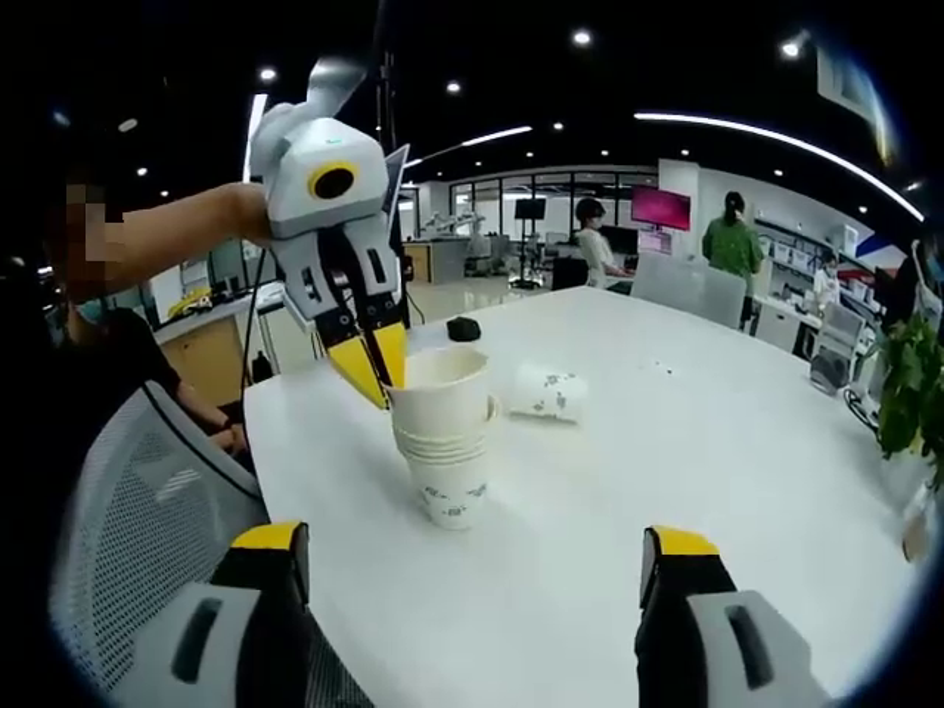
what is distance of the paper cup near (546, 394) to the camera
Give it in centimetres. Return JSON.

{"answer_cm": 33.8}

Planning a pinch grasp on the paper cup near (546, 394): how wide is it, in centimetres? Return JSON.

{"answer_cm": 5.2}

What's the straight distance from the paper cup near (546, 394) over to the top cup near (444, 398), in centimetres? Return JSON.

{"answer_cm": 19.4}

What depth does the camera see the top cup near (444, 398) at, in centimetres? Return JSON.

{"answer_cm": 16.9}

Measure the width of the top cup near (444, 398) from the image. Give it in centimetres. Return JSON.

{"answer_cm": 5.7}

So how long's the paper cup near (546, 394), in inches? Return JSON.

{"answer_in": 3.2}

